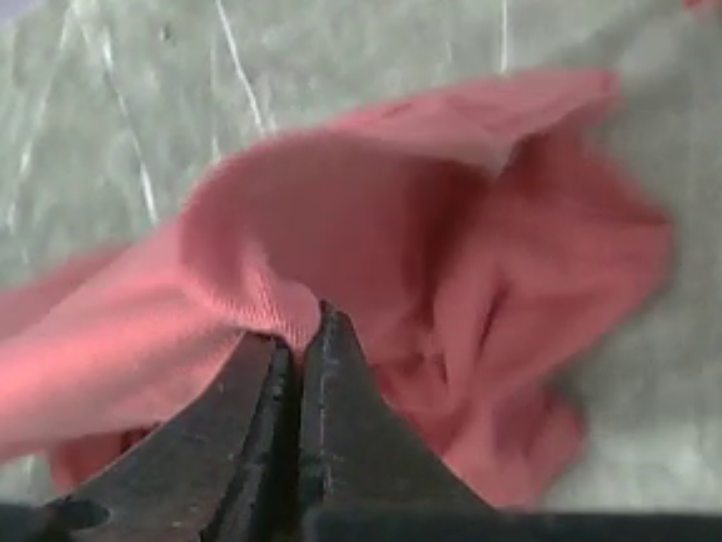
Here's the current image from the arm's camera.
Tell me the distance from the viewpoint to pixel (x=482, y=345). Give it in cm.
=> 44.1 cm.
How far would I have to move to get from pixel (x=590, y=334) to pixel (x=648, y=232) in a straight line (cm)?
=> 5.2 cm.
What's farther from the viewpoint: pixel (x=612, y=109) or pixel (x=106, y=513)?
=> Pixel (x=612, y=109).
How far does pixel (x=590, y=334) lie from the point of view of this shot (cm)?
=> 44.0 cm.
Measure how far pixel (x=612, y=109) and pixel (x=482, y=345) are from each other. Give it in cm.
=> 12.6 cm.
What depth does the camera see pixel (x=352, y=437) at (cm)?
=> 9.4 cm.
